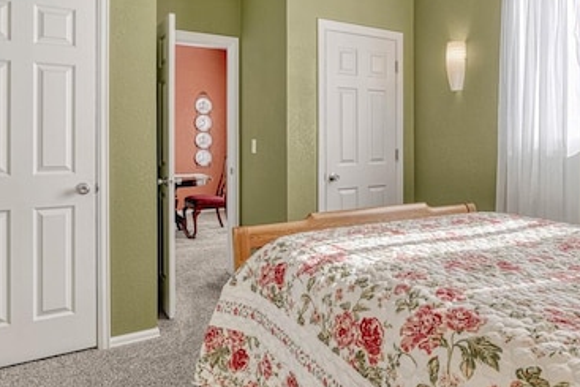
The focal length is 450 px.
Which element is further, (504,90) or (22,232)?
(504,90)

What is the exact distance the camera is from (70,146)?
8.71ft

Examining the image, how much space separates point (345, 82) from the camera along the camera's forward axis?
12.0 feet

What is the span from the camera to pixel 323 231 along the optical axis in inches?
80.4

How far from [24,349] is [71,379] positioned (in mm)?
394

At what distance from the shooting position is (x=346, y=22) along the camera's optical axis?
141 inches

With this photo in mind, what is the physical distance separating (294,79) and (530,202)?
6.18ft

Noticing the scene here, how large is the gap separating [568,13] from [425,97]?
4.52 ft

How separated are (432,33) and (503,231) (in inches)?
90.9

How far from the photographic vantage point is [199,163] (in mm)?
7771

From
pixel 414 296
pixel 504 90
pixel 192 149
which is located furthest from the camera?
pixel 192 149

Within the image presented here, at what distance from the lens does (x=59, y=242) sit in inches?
105

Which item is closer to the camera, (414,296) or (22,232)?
(414,296)

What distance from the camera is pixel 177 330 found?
306 cm

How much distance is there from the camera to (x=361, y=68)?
3704 millimetres

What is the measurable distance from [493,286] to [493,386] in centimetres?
42

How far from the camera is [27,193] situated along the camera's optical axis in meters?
2.57

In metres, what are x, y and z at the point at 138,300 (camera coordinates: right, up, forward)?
(-0.92, -0.64, 2.93)

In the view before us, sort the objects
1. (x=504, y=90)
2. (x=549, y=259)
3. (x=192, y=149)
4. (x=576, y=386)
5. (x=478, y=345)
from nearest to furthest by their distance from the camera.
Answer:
(x=576, y=386) → (x=478, y=345) → (x=549, y=259) → (x=504, y=90) → (x=192, y=149)

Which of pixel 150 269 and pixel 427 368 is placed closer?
pixel 427 368

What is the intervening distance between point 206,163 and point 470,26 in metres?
5.36

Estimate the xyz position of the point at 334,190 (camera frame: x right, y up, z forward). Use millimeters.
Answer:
(373, 42, 3688)

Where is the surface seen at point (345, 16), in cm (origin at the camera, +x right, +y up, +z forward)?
(47, 148, 358)
